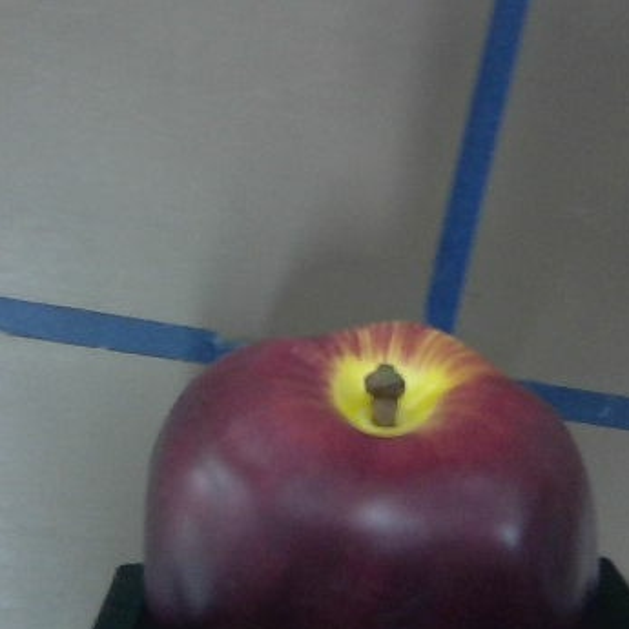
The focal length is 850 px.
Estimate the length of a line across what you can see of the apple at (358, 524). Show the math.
Real size ≈ 7.7 cm
Endpoints: (146, 524), (593, 524)
Apparent size = 593 - 146 = 447 px
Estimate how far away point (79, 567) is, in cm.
23.8
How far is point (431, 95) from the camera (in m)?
0.233
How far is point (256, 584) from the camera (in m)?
0.130
